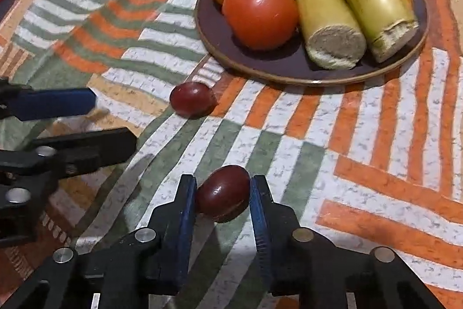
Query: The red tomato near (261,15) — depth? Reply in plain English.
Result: Around 153mm.
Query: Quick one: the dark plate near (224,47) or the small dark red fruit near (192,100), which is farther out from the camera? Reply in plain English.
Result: the dark plate
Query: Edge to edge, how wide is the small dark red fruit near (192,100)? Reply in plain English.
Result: That'd be about 28mm.
